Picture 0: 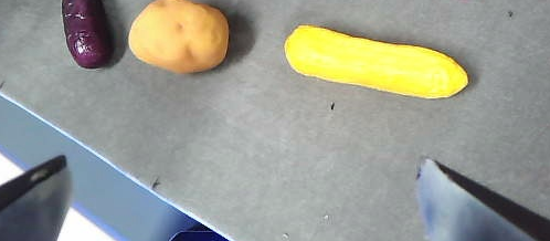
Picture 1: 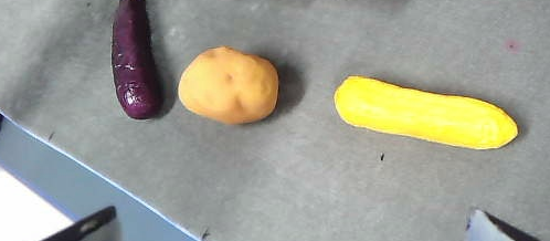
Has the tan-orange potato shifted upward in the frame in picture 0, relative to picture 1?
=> yes
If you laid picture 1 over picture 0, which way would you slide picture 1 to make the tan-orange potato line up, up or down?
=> up
